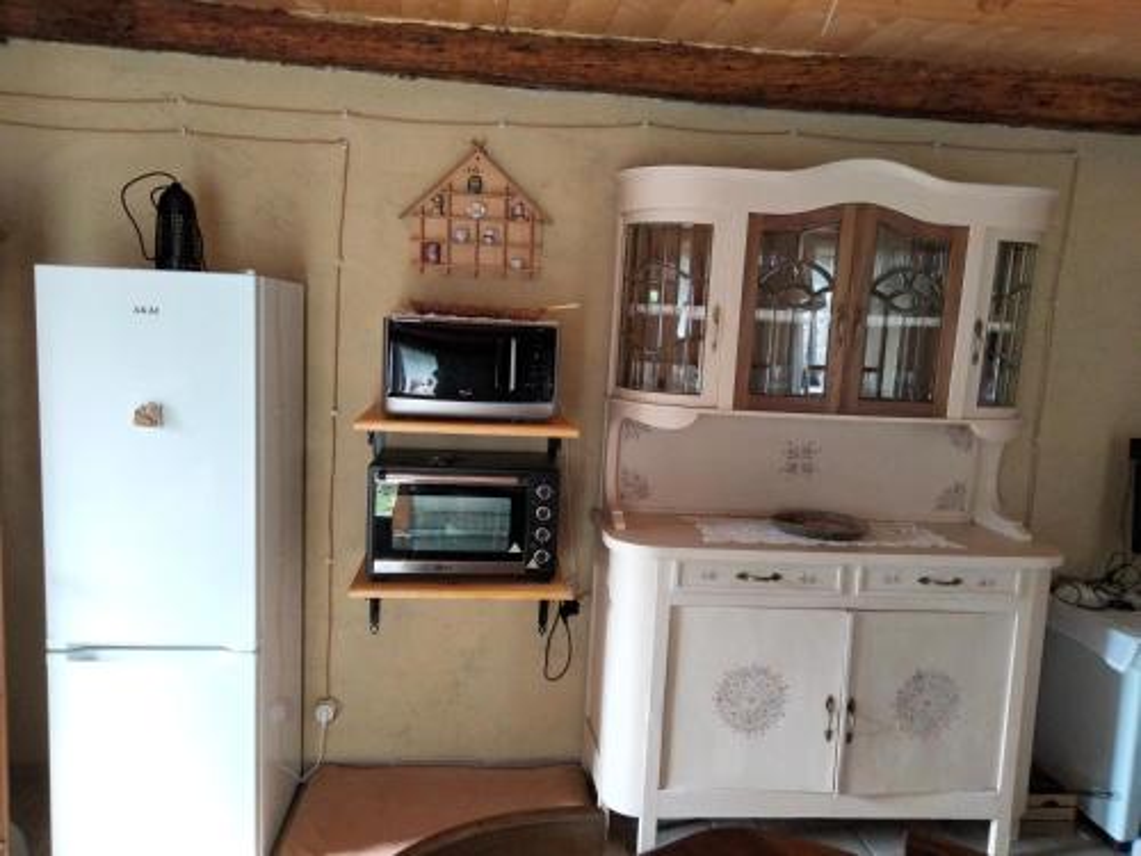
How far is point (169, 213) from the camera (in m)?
2.049
